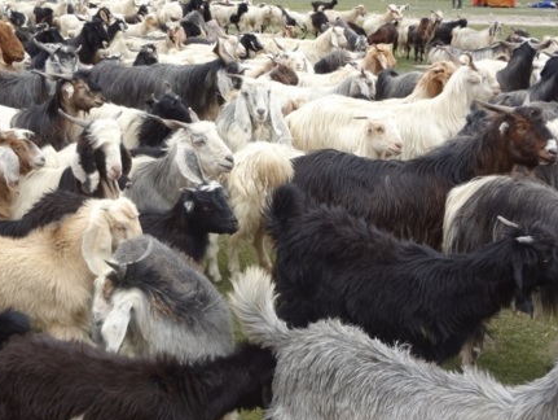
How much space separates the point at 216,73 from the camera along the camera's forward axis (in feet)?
28.9

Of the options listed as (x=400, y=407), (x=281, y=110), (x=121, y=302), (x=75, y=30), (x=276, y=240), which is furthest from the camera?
(x=75, y=30)

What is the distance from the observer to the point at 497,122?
574 centimetres

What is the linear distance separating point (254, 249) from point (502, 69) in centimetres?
704

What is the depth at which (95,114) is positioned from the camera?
7.58m

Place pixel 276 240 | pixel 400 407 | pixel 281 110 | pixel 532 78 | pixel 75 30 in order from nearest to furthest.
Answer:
pixel 400 407 → pixel 276 240 → pixel 281 110 → pixel 532 78 → pixel 75 30

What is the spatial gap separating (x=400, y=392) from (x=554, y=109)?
560 centimetres

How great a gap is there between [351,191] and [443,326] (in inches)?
74.0

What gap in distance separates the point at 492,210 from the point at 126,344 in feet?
8.51

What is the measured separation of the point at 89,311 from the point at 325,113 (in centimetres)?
428

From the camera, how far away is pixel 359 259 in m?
4.11

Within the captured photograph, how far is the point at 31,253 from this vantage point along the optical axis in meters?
4.33

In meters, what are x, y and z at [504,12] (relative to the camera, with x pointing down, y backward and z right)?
(-8.29, -30.80, 9.46)

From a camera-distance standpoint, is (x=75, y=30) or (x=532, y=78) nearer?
(x=532, y=78)

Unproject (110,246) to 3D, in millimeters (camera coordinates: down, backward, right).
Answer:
(219, -4187, -1000)

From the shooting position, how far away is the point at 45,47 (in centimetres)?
1105

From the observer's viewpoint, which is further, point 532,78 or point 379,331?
point 532,78

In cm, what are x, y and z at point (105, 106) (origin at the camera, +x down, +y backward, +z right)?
(-112, -775, -189)

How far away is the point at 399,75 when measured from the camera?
10.9 metres

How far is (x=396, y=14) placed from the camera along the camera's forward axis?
66.8ft

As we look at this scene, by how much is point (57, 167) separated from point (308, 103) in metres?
3.63

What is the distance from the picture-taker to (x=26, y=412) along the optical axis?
3.10 meters

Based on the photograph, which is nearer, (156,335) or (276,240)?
(156,335)
